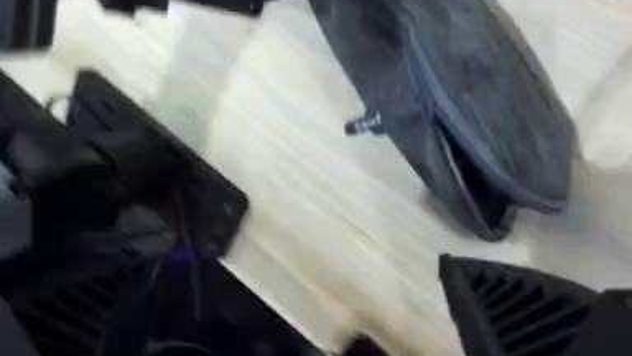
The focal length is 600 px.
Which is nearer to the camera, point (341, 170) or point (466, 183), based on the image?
point (466, 183)

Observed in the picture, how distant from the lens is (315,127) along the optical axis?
43.9 centimetres

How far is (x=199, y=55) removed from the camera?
1.558 ft

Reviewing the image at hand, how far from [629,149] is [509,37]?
0.09 meters

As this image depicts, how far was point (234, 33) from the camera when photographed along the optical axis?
17.92 inches

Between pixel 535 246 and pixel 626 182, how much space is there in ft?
0.21

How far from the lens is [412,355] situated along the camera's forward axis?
44.2 centimetres

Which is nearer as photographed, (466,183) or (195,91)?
(466,183)

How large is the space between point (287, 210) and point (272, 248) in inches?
1.45

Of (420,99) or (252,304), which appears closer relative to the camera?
(420,99)

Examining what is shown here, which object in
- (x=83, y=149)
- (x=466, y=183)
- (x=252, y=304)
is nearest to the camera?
(x=466, y=183)

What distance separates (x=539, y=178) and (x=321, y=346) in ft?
0.83

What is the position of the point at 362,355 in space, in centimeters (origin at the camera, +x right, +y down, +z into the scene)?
(3.6, 13.5, 45.2)

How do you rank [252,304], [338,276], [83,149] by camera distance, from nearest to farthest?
[83,149] → [338,276] → [252,304]

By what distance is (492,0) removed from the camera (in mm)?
362

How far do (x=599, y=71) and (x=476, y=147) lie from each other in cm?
10.4

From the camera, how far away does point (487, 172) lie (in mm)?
294

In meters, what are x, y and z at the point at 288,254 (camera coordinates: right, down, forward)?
(-0.022, 0.061, 0.477)

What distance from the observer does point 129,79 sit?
20.36 inches

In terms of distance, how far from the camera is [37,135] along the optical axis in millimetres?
403

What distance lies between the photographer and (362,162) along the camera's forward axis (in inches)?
16.79

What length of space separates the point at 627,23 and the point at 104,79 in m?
0.40

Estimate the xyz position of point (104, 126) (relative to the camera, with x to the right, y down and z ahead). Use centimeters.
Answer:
(-18.6, -4.5, 52.8)
